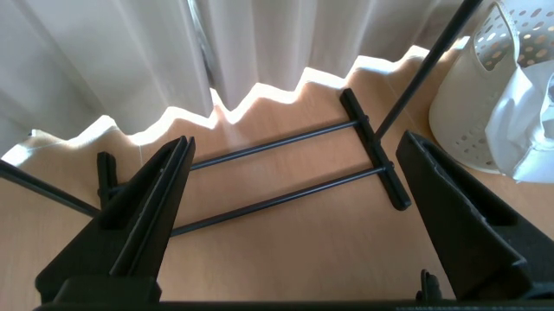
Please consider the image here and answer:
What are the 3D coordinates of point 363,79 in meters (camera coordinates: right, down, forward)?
(0.312, -0.267, 0.991)

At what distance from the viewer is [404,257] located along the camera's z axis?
0.716 m

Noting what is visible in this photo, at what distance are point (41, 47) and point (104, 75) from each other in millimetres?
117

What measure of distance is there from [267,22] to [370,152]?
18.21 inches

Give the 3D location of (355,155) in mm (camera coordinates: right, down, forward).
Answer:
(243, -2, 849)

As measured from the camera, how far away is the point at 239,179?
0.812m

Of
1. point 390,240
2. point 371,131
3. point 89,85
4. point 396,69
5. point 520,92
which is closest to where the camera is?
point 520,92

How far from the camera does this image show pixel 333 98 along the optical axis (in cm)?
94.8

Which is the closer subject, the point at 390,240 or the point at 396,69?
the point at 390,240

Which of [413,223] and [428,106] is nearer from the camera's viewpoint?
[413,223]

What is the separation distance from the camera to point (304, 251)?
72.3cm

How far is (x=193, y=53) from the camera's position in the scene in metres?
0.660

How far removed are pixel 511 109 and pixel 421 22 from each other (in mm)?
426

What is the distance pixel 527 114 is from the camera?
522 millimetres

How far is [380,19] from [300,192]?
571 mm

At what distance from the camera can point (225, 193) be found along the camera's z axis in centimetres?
79.2

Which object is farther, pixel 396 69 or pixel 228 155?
pixel 396 69

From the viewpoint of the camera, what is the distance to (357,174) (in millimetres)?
802

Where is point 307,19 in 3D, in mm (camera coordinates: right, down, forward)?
(85, -346, 714)

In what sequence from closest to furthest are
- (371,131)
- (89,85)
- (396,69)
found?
(89,85) → (371,131) → (396,69)

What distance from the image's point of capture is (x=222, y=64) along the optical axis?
0.706 m

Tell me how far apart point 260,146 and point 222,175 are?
0.143 metres

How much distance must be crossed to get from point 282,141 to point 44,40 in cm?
59.4
